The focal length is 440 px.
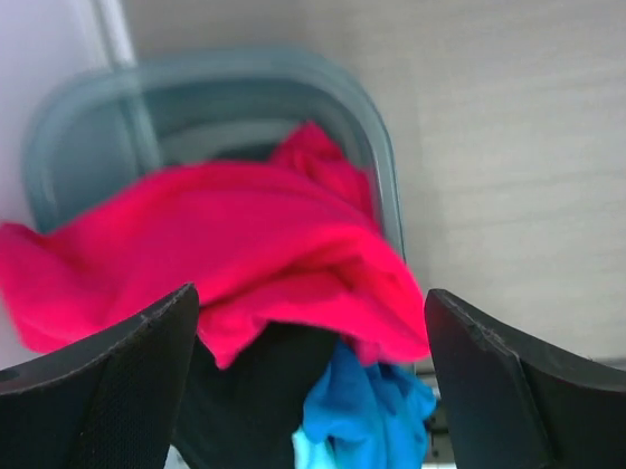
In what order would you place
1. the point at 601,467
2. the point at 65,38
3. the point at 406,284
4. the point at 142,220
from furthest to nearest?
1. the point at 65,38
2. the point at 142,220
3. the point at 406,284
4. the point at 601,467

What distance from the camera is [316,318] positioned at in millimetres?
221

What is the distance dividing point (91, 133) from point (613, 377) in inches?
13.31

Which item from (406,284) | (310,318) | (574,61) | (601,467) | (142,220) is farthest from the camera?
(574,61)

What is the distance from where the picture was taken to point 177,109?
0.345 metres

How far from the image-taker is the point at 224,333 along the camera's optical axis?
0.737 ft

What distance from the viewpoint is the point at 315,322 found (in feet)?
0.725

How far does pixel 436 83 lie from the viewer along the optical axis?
313mm

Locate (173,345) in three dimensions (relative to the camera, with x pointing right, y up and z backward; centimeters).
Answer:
(-3.8, -3.0, -12.0)

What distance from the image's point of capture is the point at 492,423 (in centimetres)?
9.1

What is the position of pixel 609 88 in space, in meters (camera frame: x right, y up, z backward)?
(0.207, 0.102, -0.298)

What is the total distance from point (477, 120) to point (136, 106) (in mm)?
261

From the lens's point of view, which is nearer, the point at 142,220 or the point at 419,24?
the point at 142,220

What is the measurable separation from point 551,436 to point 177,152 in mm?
338

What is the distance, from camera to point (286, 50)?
0.321 metres

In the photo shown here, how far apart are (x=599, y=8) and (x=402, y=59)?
0.131 meters

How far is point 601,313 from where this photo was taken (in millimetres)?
348

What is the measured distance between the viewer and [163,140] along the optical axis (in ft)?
1.165

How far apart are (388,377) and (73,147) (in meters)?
0.266

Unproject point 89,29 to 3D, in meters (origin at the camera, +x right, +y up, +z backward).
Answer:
(-0.169, 0.155, -0.335)

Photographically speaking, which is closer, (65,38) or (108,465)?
(108,465)

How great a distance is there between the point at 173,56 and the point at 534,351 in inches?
12.99
